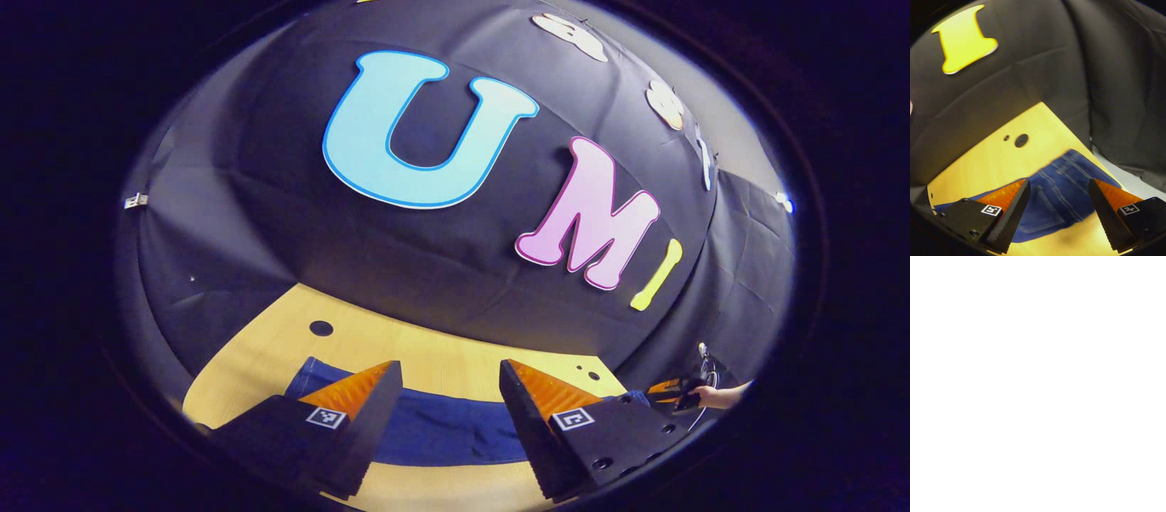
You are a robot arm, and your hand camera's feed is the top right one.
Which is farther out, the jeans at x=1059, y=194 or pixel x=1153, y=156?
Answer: It's pixel x=1153, y=156.
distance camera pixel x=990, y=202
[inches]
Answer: Roughly 3 inches from the viewpoint.
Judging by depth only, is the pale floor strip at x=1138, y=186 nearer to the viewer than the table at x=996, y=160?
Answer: No
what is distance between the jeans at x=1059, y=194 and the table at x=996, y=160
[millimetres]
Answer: ~204 millimetres
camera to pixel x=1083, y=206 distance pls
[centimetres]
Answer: Roughly 13 centimetres.
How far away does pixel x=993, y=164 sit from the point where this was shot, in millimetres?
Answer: I'd say 297 millimetres.
